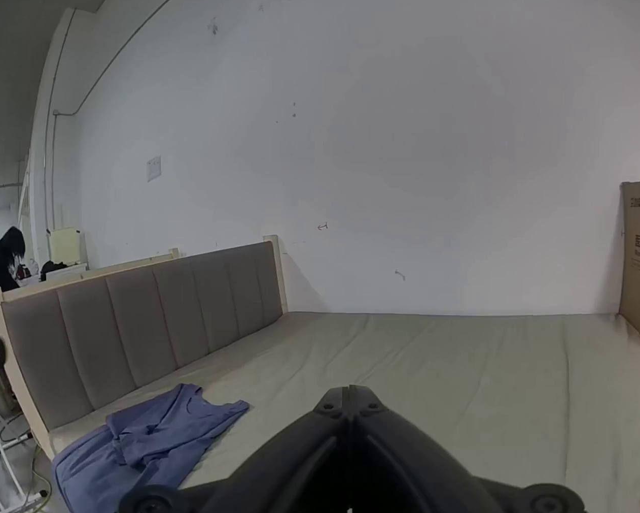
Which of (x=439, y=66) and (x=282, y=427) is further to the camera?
(x=439, y=66)

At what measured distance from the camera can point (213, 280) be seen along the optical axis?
1.02 m

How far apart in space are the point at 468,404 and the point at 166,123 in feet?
7.40

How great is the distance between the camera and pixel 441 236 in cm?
101.4

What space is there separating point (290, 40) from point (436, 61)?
0.74 metres

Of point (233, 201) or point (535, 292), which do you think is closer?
point (535, 292)

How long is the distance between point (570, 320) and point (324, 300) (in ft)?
3.37

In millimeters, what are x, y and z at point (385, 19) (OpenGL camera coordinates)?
(254, 1035, -958)

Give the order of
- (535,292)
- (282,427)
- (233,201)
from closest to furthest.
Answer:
(282,427) → (535,292) → (233,201)

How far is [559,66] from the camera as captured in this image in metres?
0.66

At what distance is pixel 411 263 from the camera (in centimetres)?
108.7

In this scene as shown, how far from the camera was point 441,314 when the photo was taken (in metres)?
1.06

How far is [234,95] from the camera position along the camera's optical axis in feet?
4.61

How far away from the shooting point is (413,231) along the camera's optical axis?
106.5 centimetres

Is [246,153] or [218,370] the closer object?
[218,370]

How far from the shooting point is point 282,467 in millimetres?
60

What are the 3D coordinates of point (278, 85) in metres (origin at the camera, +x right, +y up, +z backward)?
(-0.220, 0.842, -1.263)

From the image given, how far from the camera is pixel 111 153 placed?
2264 mm

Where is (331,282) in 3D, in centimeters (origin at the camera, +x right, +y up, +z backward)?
(5.0, -11.6, -127.5)

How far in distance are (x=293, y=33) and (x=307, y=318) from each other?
4.595ft

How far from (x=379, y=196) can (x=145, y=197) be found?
1.81 metres

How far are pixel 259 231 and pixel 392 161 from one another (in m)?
0.73

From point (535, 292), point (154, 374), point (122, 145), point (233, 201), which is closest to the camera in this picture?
point (154, 374)
